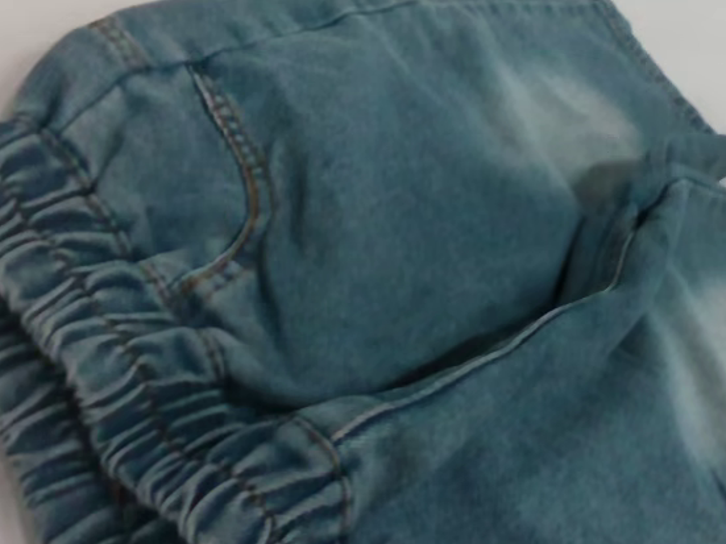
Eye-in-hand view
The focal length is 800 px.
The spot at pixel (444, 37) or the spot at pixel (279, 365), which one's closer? The nearer one is the spot at pixel (279, 365).
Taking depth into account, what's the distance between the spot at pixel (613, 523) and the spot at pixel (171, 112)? About 214mm apart.
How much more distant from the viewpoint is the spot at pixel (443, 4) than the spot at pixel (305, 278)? The spot at pixel (443, 4) is farther by 164mm.
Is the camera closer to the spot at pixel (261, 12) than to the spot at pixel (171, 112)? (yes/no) no
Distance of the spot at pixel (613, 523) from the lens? The depth is 289mm.
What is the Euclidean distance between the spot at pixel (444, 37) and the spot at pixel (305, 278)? Just about 201mm.
